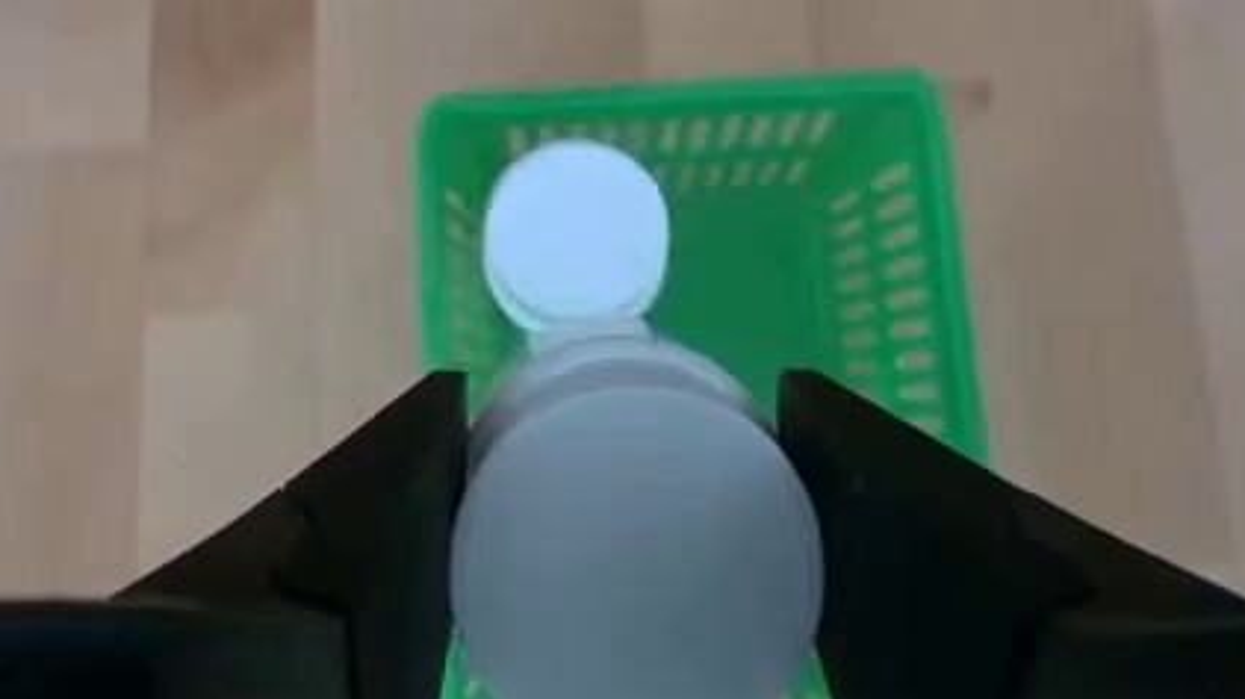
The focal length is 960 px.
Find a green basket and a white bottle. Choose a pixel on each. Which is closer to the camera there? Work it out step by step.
Green basket: pixel (795, 160), depth ~ 23.5 cm
White bottle: pixel (638, 555), depth ~ 9.0 cm
Comparison: 9.0 < 23.5
Closer: white bottle
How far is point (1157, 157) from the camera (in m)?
0.254
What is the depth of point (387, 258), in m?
0.260
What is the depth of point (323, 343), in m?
0.257
